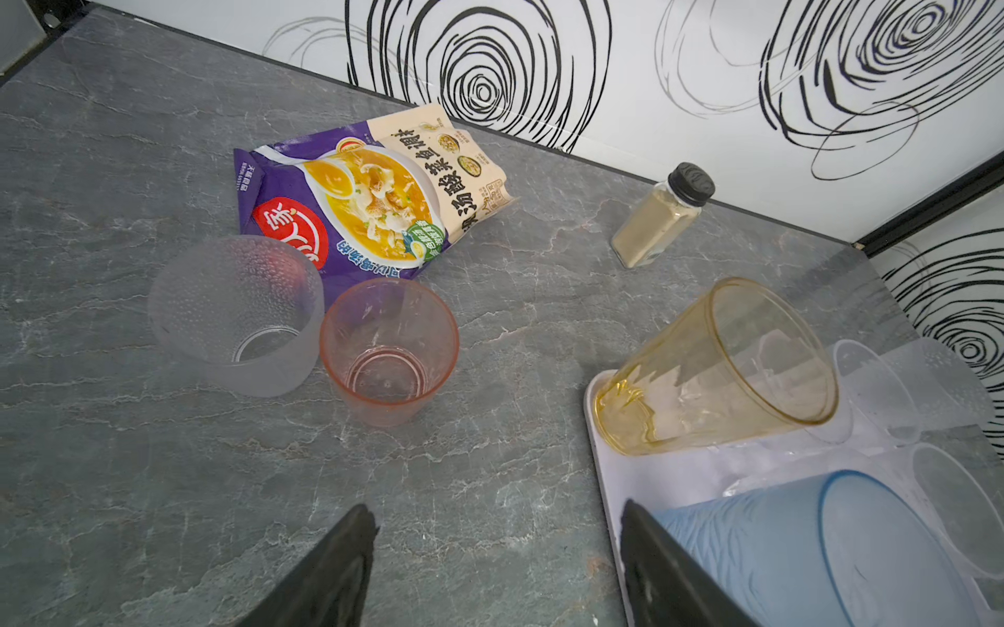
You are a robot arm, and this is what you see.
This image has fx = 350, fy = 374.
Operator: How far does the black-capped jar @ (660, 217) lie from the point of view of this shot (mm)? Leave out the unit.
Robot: 350
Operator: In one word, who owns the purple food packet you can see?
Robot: Unknown
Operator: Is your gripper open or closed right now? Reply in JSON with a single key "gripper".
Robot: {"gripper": "open"}
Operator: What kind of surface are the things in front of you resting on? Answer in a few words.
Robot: A dark grey, stone-patterned surface
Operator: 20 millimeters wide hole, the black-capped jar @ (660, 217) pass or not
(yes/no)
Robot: No.
